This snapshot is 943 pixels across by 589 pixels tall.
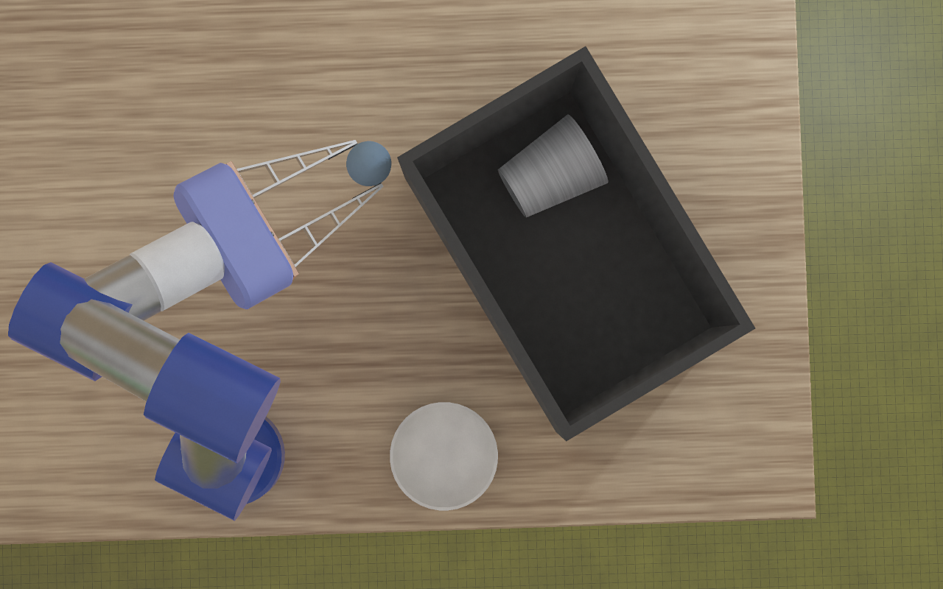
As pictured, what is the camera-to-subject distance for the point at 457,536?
89.97 inches

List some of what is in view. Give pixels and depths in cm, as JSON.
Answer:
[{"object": "bowl", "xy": [443, 456], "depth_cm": 155.1}]

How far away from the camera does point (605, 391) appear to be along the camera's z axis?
154.7 cm

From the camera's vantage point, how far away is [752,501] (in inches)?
61.18

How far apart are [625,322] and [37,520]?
0.628m

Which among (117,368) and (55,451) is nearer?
(117,368)

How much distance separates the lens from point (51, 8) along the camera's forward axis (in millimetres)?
1572

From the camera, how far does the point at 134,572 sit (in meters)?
2.283

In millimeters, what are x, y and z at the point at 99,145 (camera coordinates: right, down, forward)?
(-380, -152, 1567)

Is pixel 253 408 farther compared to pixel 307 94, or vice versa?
pixel 307 94

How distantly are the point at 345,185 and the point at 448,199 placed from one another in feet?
0.349

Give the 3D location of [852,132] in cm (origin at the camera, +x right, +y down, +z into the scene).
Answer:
(57.2, -24.4, 230.9)

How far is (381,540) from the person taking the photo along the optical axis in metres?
2.285

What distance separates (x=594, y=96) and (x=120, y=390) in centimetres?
56.2

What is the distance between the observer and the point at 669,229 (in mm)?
1464

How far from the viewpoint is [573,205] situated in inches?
61.50

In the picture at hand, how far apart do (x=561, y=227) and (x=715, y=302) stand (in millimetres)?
194
